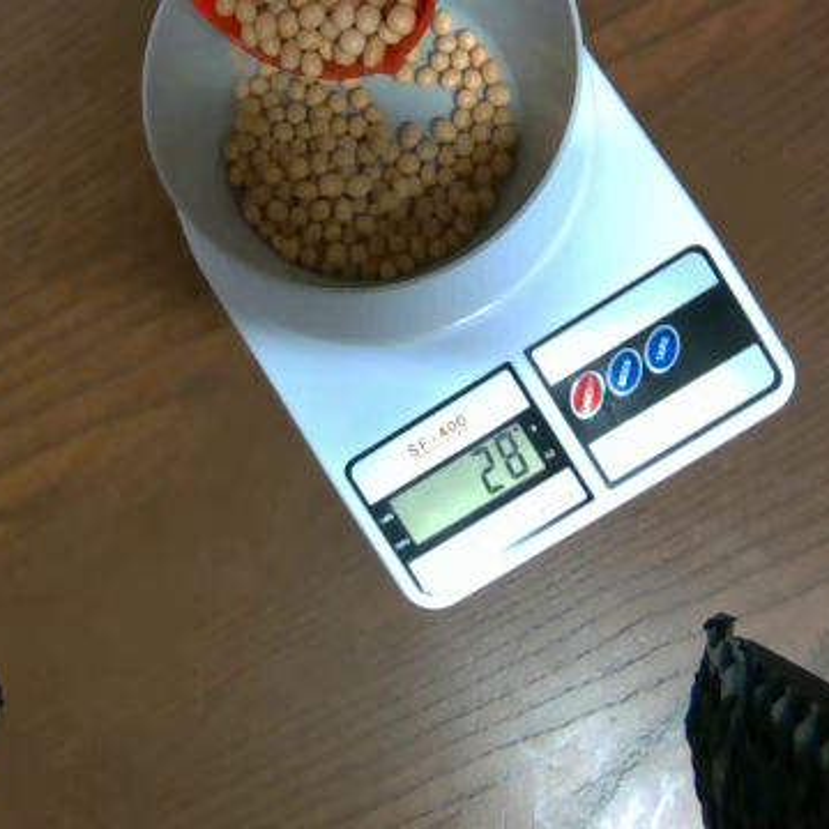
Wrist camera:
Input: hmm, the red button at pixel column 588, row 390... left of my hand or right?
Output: right
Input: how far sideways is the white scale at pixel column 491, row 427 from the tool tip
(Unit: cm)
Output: right by 5.0
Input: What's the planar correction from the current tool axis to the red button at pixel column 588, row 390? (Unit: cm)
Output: right by 8.2 / down by 3.1
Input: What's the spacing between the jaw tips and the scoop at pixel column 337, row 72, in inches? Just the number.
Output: 5.8
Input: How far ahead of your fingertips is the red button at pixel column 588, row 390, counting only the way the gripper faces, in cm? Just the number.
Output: 15.9
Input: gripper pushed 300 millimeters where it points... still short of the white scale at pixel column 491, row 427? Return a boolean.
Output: False
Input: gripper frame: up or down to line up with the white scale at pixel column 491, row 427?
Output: down
